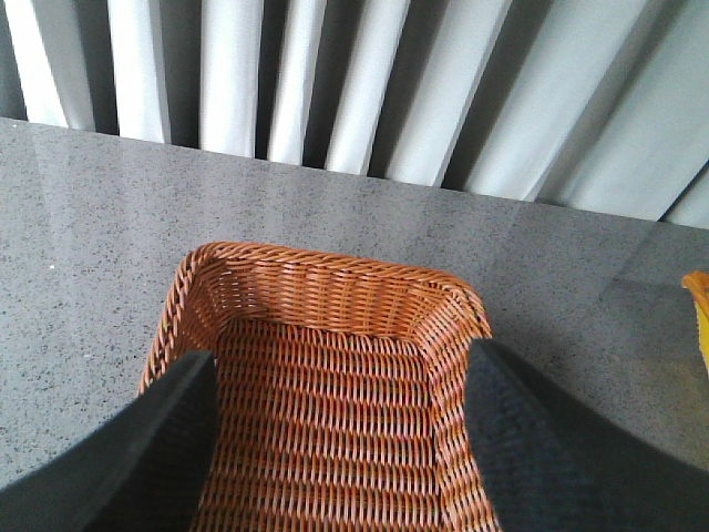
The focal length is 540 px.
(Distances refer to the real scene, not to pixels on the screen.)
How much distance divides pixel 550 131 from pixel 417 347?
308 mm

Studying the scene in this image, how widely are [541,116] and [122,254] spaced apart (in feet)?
1.50

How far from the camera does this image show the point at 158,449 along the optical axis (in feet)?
0.26

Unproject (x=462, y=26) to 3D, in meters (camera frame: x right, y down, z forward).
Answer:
(0.105, -0.210, 0.534)

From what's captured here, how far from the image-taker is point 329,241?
0.56m

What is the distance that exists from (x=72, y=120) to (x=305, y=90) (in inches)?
10.18

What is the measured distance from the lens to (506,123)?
2.059 ft

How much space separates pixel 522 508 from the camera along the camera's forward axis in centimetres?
8.7

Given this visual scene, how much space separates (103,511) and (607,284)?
623mm

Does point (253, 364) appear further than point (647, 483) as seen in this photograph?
Yes

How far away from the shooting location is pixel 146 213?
53.9 centimetres

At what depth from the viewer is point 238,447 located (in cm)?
37.8

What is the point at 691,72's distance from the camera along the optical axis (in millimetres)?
577

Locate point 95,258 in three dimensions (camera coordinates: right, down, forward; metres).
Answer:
(-0.230, 0.015, 0.485)

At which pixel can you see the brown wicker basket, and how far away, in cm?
(334, 334), 46.2 cm

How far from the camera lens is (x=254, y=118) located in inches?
24.23

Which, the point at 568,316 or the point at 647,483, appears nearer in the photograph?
the point at 647,483

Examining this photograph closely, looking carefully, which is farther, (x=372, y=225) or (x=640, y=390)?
(x=372, y=225)
